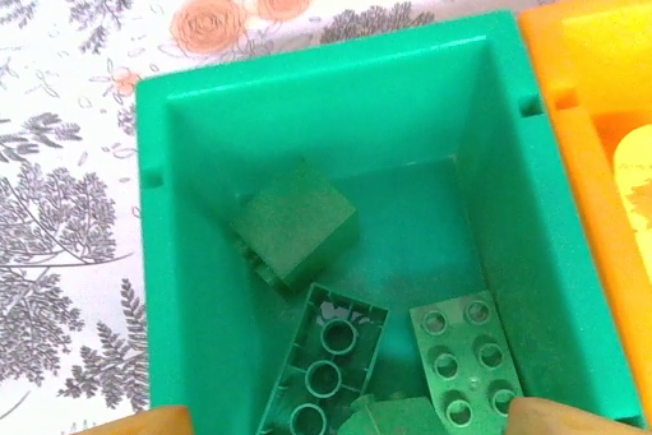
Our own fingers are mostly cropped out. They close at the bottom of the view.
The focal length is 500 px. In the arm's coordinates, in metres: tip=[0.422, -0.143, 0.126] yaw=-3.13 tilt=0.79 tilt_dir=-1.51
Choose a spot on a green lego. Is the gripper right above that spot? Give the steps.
Green lego: at (467, 360)
Where the gripper would land: (360, 423)
Error right in the picture ≈ 0.039 m
Error up in the picture ≈ 0.021 m
Picture right, in the arm's axes = (cos(yaw), sin(yaw)) = (cos(-3.13), sin(-3.13)) = (-1.000, -0.012)
Picture up, in the arm's axes = (-sin(yaw), cos(yaw)) = (0.012, -1.000)
Move = error right × picture right + error up × picture up = 0.039 × (-1.000, -0.012) + 0.021 × (0.012, -1.000) = (-0.039, -0.021) m
Goal = tip + move = (0.422, -0.143) + (-0.039, -0.021) = (0.383, -0.164) m
Length of the move = √((-0.039)² + (-0.021)²) = 0.044 m
Lined up (within 0.02 m)? 0.044 ≥ 0.02, so no
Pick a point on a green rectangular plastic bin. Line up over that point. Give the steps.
Green rectangular plastic bin: at (421, 120)
Where the gripper would land: (360, 423)
Error right in the picture ≈ 0.026 m
Error up in the picture ≈ 0.106 m
Picture right, in the arm's axes = (cos(yaw), sin(yaw)) = (cos(-3.13), sin(-3.13)) = (-1.000, -0.012)
Picture up, in the arm's axes = (-sin(yaw), cos(yaw)) = (0.012, -1.000)
Move = error right × picture right + error up × picture up = 0.026 × (-1.000, -0.012) + 0.106 × (0.012, -1.000) = (-0.025, -0.106) m
Goal = tip + move = (0.422, -0.143) + (-0.025, -0.106) = (0.397, -0.249) m
Length of the move = √((-0.025)² + (-0.106)²) = 0.109 m
Lined up before the move (within 0.02 m)? 0.109 ≥ 0.02, so no
